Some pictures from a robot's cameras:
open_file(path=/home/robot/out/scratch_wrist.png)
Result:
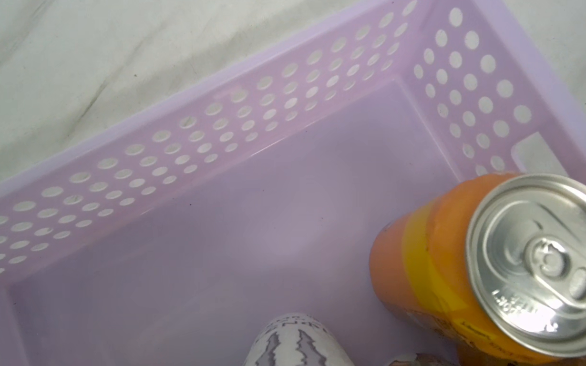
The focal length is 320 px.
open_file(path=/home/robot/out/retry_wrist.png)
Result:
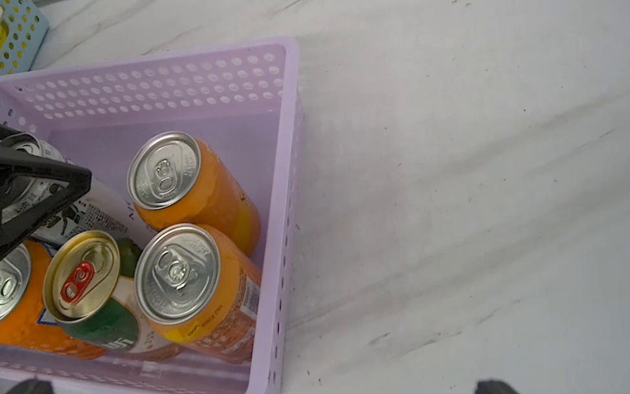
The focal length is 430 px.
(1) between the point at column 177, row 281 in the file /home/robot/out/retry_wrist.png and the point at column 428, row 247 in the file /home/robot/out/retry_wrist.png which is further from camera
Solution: The point at column 428, row 247 in the file /home/robot/out/retry_wrist.png is the more distant one.
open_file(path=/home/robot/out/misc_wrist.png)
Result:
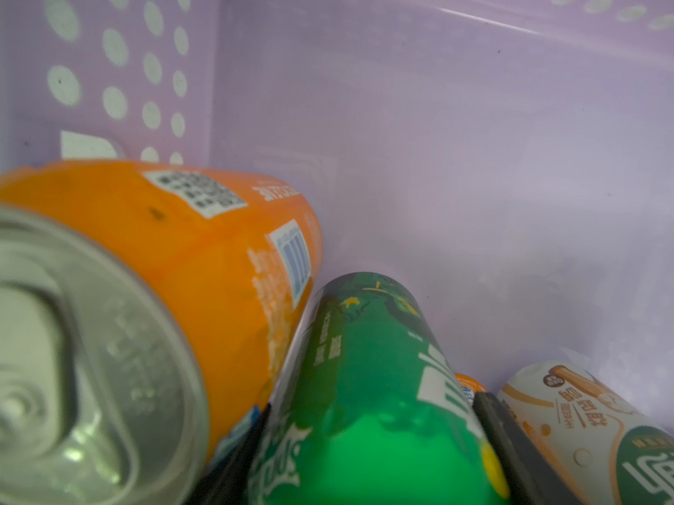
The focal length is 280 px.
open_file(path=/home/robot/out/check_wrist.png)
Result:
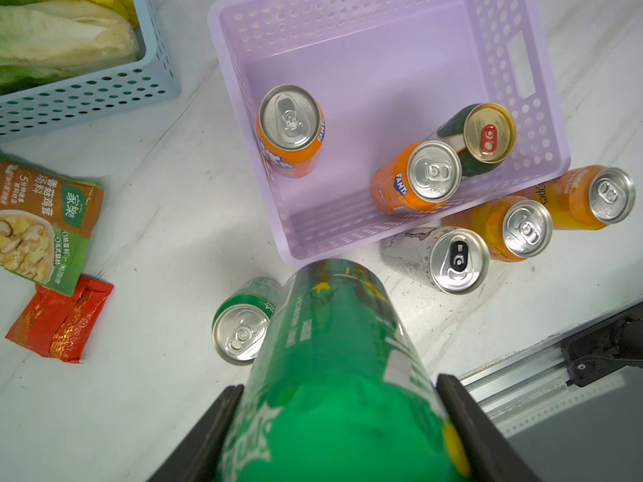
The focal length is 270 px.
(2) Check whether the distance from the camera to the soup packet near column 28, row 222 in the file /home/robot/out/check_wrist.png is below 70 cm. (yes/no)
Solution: yes
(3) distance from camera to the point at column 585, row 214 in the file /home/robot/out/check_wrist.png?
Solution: Maybe 27.5 cm.
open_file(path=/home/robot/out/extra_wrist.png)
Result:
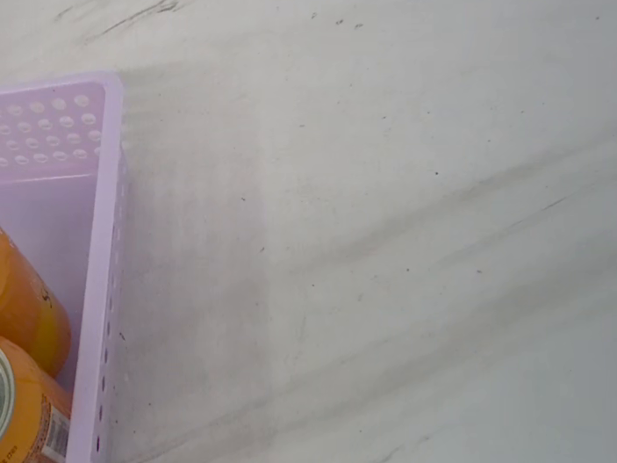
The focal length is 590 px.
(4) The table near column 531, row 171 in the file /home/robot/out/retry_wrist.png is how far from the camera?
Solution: Around 34.7 cm.
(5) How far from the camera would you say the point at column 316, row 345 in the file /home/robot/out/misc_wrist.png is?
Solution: 8.8 cm, roughly.
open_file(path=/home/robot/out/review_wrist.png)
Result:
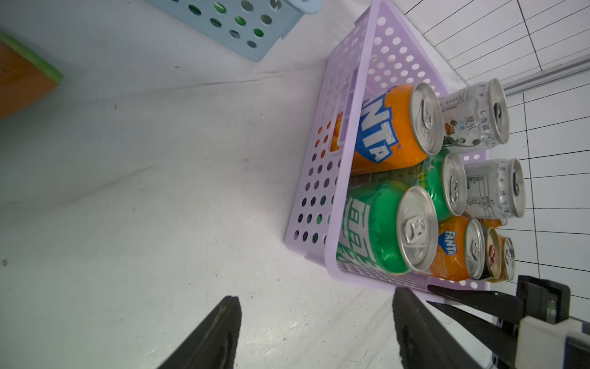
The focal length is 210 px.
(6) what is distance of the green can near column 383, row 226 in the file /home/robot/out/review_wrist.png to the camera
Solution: 14.9 cm from the camera.
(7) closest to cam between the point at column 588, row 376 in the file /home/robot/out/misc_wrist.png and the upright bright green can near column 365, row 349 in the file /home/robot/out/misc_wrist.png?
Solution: Pretty sure it's the upright bright green can near column 365, row 349 in the file /home/robot/out/misc_wrist.png.
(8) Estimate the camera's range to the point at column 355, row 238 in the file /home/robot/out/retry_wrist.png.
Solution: The depth is 35.3 cm.
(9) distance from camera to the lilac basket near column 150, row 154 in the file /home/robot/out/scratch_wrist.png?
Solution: Close to 16.2 cm.
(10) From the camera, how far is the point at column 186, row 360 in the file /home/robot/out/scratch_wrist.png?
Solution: Roughly 18.7 cm.
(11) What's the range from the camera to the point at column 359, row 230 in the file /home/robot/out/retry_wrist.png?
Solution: About 35.5 cm.
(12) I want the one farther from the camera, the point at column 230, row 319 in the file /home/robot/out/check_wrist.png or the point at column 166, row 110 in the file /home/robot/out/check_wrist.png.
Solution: The farther one is the point at column 166, row 110 in the file /home/robot/out/check_wrist.png.
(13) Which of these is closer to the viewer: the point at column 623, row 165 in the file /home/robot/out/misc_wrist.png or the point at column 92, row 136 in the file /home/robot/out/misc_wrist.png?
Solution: That's the point at column 92, row 136 in the file /home/robot/out/misc_wrist.png.
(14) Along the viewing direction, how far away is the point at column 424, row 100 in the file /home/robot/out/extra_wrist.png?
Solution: That's 42.0 cm.
